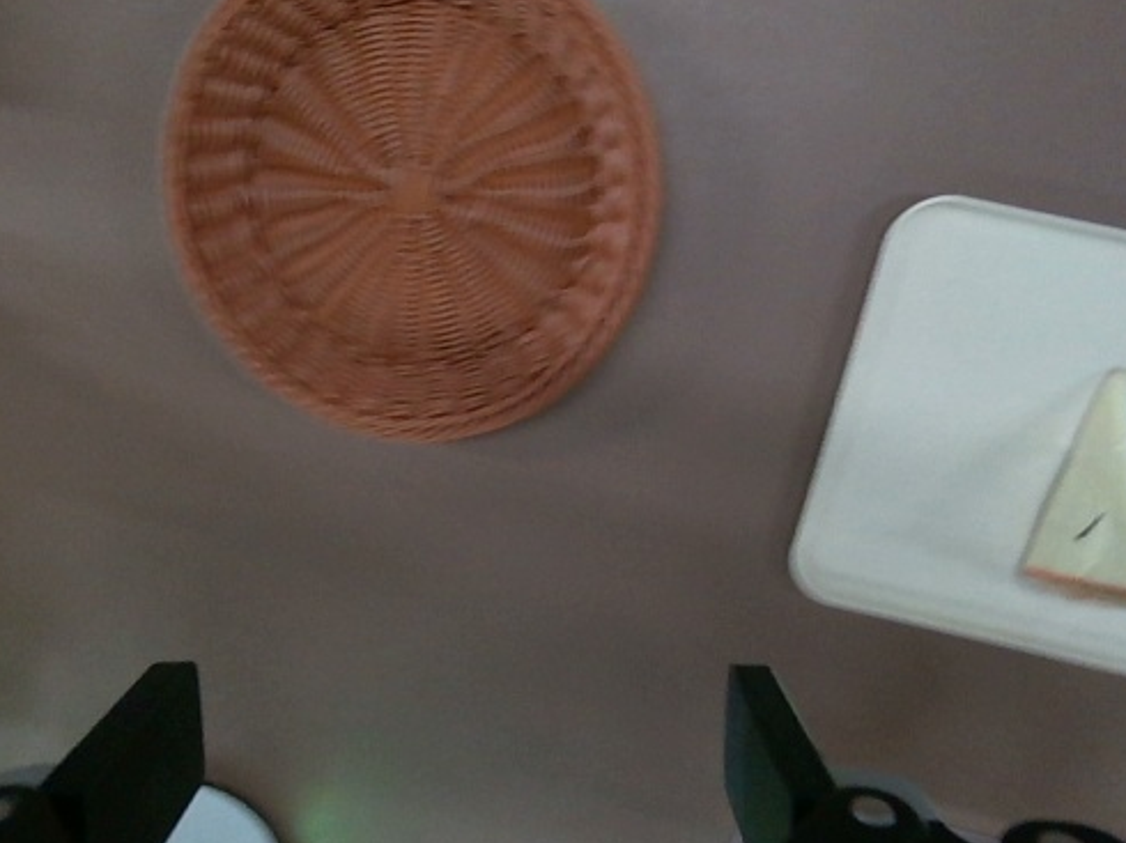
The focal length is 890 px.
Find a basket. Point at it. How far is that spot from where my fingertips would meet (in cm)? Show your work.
Where the fingertips would meet: pixel (471, 676), depth ≈ 16.3 cm
Basket: pixel (412, 171), depth ≈ 54.5 cm
Forward = object depth − fingertip depth = 54.5 − 16.3 = 38.2 cm
Right of the fingertips ≈ -6.4 cm
Down from the fingertips ≈ -18.7 cm
Straight-line distance = √(forward² + right² + down²) = √(38.2² + (-6.4)² + (-18.7)²) = 43.0 cm
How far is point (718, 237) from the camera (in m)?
0.543
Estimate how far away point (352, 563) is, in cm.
63.3
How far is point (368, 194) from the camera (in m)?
0.553
